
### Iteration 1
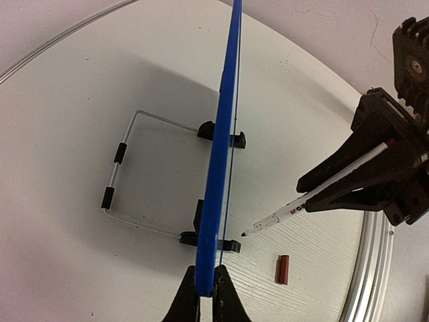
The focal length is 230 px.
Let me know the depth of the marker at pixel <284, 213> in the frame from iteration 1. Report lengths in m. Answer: Estimated at 0.147 metres.
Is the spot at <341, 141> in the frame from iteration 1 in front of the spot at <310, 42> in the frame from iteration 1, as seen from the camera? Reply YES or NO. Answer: YES

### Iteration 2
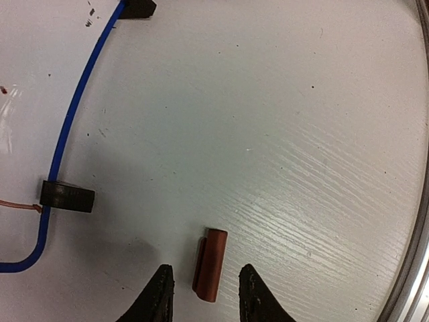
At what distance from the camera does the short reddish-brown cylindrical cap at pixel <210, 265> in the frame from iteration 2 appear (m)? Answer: 0.120 metres or so.
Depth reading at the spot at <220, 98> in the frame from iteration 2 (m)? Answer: The camera is 0.149 metres from the spot at <220, 98> in the frame from iteration 2.

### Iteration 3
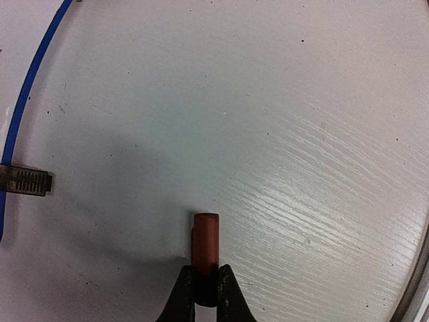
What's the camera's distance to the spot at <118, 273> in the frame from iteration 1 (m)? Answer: Close to 0.227 metres.

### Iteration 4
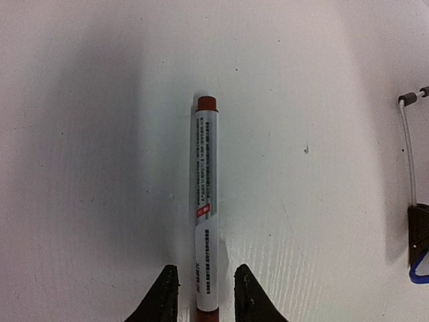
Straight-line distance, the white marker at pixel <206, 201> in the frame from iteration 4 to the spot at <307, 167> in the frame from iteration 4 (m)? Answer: approx 0.065 metres
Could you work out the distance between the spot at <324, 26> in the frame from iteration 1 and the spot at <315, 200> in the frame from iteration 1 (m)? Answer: Roughly 0.620 metres.
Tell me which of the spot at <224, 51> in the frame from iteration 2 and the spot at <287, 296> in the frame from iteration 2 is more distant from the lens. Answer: I'd go with the spot at <224, 51> in the frame from iteration 2.
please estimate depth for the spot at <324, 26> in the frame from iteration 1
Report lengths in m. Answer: Somewhere near 0.523 metres.
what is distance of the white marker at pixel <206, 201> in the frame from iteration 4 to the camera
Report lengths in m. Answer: It's roughly 0.103 metres from the lens.
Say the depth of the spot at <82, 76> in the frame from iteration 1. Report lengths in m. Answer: 0.336 metres, roughly.
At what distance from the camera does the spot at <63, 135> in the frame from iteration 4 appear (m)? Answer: The depth is 0.098 metres.
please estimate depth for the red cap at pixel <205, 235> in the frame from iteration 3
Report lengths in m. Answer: Depth: 0.095 metres.
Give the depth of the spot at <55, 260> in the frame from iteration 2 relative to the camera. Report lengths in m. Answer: Close to 0.118 metres.
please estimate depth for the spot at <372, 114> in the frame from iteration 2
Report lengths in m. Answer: Estimated at 0.153 metres.
